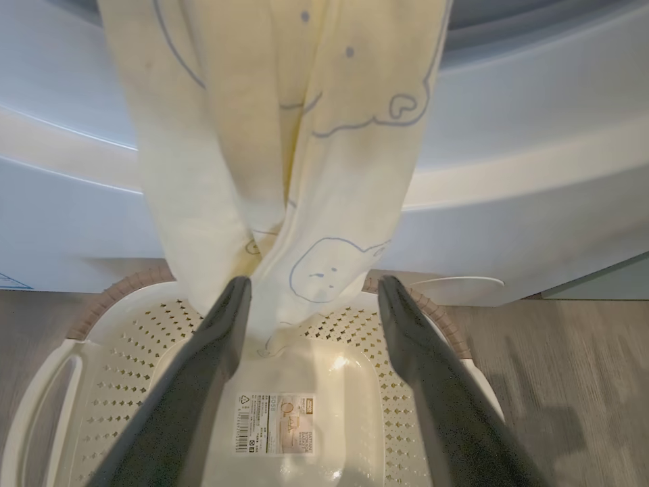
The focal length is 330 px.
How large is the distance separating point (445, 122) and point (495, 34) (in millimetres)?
42

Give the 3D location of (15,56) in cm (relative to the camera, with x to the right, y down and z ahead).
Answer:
(-11.1, -6.7, 10.7)

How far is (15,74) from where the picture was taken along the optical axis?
113 millimetres

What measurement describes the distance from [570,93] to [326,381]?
0.340 metres

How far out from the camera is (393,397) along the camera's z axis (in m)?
0.315

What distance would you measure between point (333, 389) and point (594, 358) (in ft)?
1.345

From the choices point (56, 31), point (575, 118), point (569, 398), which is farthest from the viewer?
point (569, 398)

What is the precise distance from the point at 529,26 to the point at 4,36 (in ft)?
0.588

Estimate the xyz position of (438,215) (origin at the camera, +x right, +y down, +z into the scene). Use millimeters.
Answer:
(66, -16, 193)

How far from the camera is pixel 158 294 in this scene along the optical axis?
258 mm

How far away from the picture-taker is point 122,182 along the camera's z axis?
158 millimetres

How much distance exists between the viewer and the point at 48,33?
0.102m

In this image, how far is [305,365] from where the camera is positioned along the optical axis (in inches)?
14.78

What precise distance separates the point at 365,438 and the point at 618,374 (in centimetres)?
43.0

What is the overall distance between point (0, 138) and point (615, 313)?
29.76 inches

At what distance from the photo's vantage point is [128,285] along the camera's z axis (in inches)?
9.51

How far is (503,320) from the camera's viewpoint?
0.469 metres

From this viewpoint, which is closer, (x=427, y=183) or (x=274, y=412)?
(x=427, y=183)

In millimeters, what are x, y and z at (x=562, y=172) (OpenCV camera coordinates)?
(117, -35, 160)

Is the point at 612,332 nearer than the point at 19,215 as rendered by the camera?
No

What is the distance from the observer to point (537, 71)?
0.124 m

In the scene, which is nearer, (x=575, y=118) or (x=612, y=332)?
(x=575, y=118)

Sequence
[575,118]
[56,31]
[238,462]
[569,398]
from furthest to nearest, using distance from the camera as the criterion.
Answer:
[569,398], [238,462], [575,118], [56,31]
